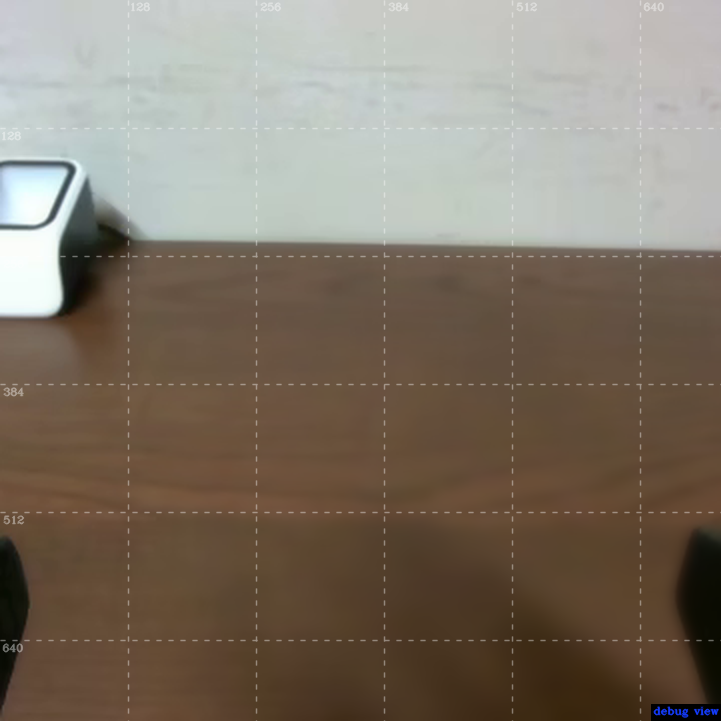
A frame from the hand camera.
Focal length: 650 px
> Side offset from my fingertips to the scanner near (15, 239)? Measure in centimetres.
23 left
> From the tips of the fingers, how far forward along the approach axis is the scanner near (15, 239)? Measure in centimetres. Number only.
38
